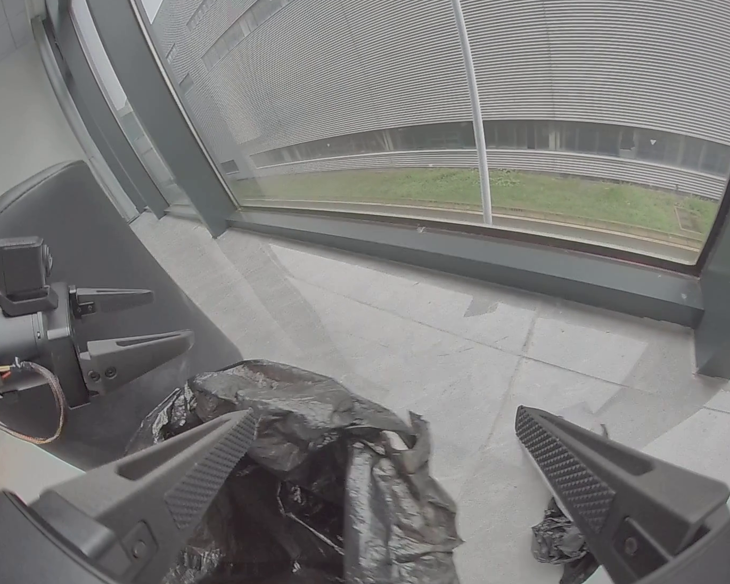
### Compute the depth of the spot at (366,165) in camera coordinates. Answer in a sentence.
The spot at (366,165) sits 56 cm from the camera.

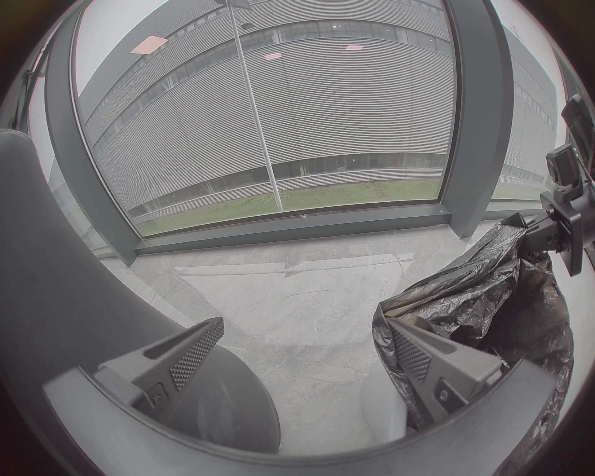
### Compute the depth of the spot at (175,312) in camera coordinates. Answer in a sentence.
The spot at (175,312) sits 37 cm from the camera.

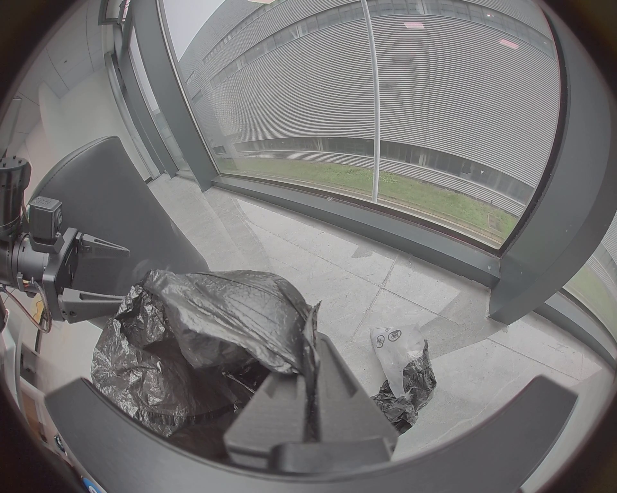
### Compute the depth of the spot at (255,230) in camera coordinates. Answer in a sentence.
The spot at (255,230) sits 56 cm from the camera.

